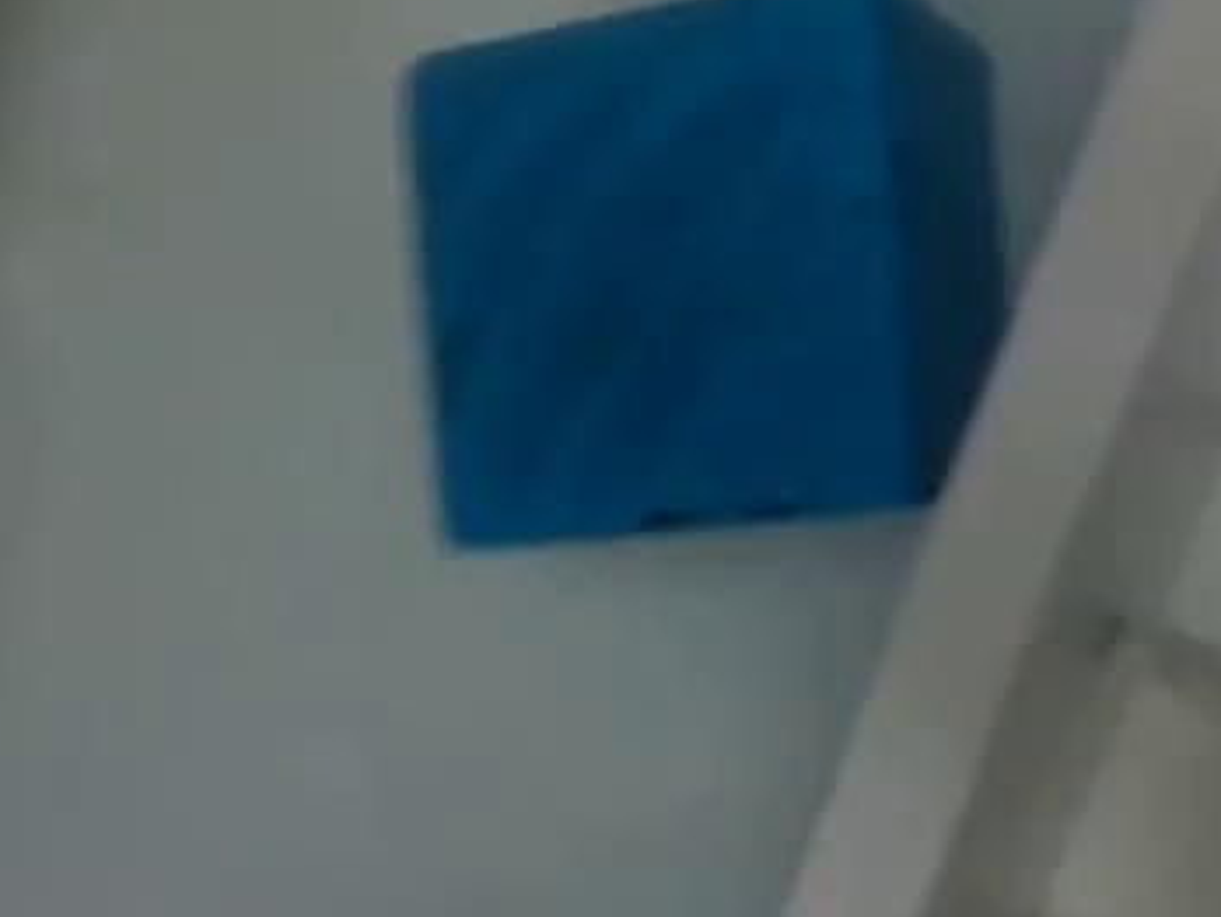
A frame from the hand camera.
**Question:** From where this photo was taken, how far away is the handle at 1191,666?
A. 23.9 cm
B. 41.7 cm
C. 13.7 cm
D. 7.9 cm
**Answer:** A

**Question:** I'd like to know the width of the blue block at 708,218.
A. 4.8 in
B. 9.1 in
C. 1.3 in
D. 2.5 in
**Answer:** D

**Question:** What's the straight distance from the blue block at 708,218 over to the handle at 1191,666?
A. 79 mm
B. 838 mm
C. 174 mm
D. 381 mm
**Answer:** A

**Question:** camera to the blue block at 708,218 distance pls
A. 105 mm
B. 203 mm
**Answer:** B

